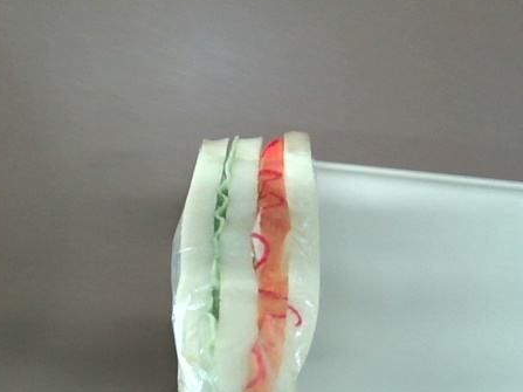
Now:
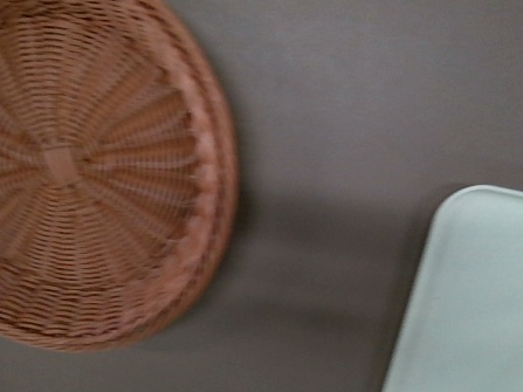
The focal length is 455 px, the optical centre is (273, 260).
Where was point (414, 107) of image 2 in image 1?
[156, 69]
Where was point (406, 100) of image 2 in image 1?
[143, 61]
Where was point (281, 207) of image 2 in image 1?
[14, 216]
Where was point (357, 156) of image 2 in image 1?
[97, 139]
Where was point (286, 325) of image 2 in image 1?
[57, 366]
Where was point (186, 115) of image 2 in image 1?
out of view
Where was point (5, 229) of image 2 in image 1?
out of view
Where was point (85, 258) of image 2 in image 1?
out of view
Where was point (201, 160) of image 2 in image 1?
out of view
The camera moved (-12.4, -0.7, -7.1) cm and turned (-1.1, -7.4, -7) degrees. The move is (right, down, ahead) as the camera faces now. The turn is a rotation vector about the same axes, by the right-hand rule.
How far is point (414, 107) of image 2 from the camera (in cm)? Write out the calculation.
In image 1: (156, 69)
Lens distortion: small
Without the rotation = (156, 69) rotated by (1.1, 7.4, 7) degrees = (240, 54)
Disparity in x = 240 - 414 = -174 px
Pixels from centre = 240 - 273 = -33 px
Depth = (focal length × move right - pixels from centre × move ahead) / disparity = (455 × (-12.4) - (-33) × (-7.1)) / (-174) = (-5642 - 234.3) / (-174) = -5876.3 / (-174) = 33.8 cm
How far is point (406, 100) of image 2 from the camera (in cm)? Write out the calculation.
In image 1: (143, 61)
Lens distortion: small
Without the rotation = (143, 61) rotated by (1.1, 7.4, 7) degrees = (229, 45)
Disparity in x = 229 - 406 = -177 px
Pixels from centre = 229 - 273 = -44 px
Depth = (focal length × move right - pixels from centre × move ahead) / disparity = (455 × (-12.4) - (-44) × (-7.1)) / (-177) = (-5642 - 312.4) / (-177) = -5954.4 / (-177) = 33.6 cm
